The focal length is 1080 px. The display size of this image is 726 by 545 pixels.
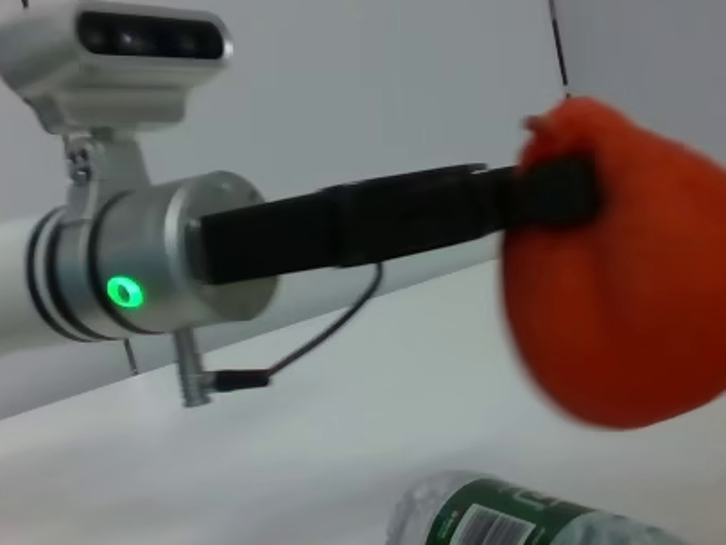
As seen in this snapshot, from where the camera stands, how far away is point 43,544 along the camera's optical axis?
23.25 inches

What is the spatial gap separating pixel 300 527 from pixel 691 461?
191 millimetres

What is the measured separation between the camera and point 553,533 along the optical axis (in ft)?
1.227

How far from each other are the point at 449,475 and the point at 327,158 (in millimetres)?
465

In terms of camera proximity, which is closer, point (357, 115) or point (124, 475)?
point (124, 475)

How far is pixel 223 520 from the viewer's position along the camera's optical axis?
1.860 ft

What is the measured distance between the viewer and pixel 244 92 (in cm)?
83.4

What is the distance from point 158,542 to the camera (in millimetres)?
561

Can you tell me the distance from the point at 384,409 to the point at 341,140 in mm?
279

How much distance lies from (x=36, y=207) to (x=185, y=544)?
35.6cm

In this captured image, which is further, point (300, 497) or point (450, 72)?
point (450, 72)

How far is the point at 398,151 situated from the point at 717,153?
0.825 feet

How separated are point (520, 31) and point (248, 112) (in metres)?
0.233

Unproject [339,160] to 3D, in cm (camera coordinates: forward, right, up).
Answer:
(86.5, -1.9, 9.0)

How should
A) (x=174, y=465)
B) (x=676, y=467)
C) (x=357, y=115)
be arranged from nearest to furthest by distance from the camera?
(x=676, y=467) → (x=174, y=465) → (x=357, y=115)

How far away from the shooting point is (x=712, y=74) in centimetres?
72.3

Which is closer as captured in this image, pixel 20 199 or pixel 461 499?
pixel 461 499

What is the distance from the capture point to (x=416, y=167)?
0.882 m

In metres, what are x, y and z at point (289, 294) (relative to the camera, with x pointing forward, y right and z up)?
(0.880, -0.060, -0.018)

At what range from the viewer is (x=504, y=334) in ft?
2.417

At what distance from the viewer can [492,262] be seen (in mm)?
908

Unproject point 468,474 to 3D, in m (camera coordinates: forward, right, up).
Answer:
(0.429, 0.041, -0.079)

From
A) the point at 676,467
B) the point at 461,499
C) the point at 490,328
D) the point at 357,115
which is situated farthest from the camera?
the point at 357,115
